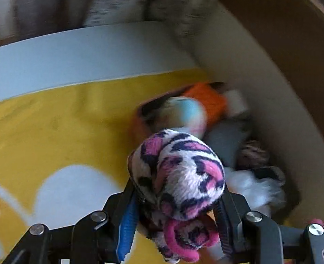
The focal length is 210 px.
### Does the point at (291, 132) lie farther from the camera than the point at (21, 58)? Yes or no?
No

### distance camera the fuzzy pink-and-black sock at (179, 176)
8.1 centimeters from the camera.

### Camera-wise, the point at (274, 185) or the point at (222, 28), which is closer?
It's the point at (274, 185).

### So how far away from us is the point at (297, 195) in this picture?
I'd say 26.7 centimeters.

